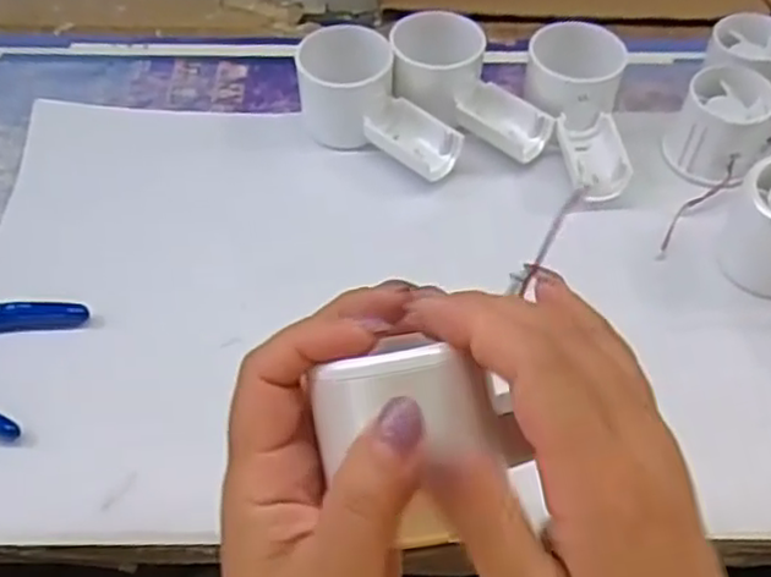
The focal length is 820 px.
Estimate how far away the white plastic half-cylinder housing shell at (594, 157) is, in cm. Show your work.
Edges: (571, 113), (601, 202)
Actual size ≈ 5.7 cm
Apparent size = √((601 - 571)² + (202 - 113)²) = 94 px
Distance from the camera = focal length · actual size / apparent size = 820 · 5.7 / 94 = 49.7 cm
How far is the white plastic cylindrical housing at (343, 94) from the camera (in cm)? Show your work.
Edges: (343, 25), (343, 149)
Actual size ≈ 7.9 cm
Apparent size = 149 - 25 = 124 px
Distance from the camera = focal length · actual size / apparent size = 820 · 7.9 / 124 = 52.2 cm
